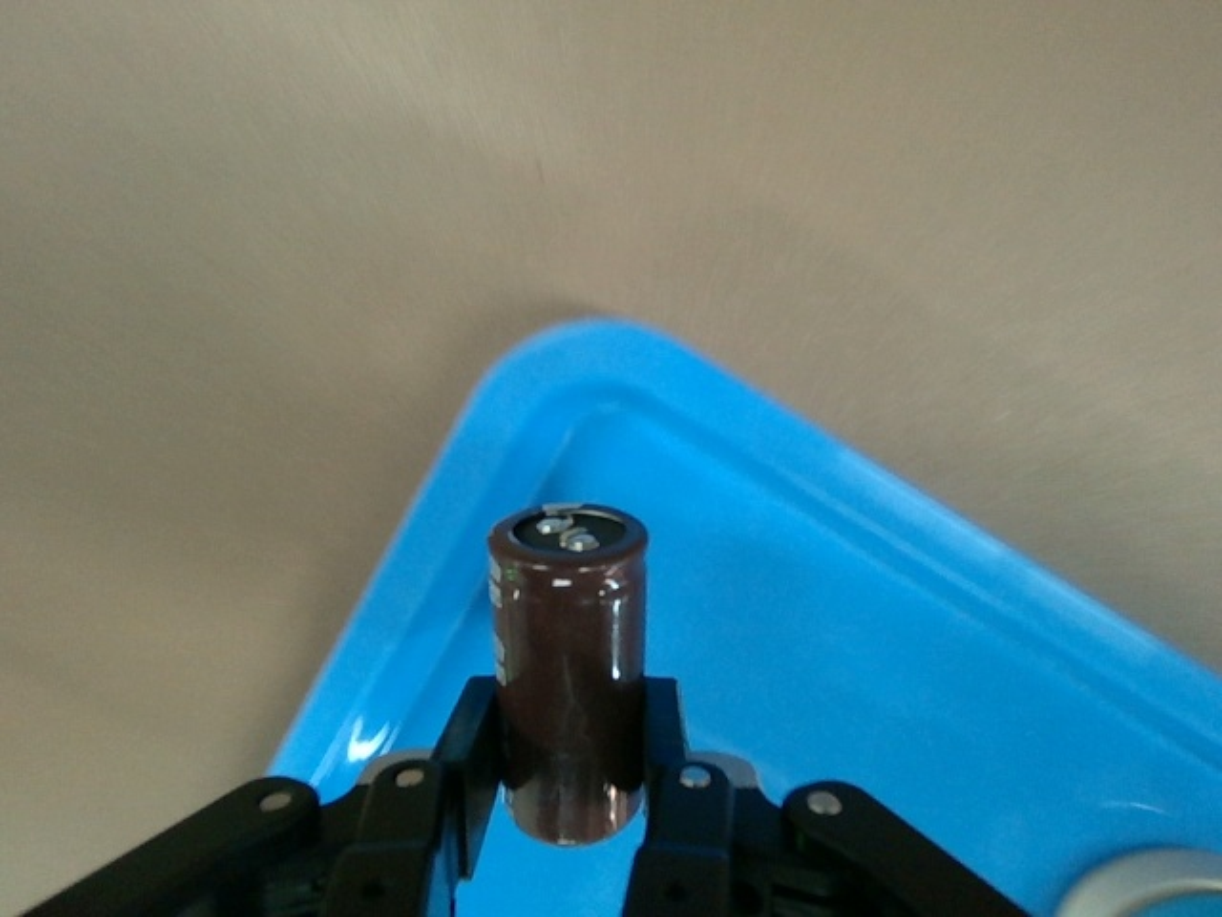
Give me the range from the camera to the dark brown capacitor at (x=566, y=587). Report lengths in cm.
Estimated at 12.8 cm.
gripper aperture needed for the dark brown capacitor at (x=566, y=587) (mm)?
It's about 27 mm across.
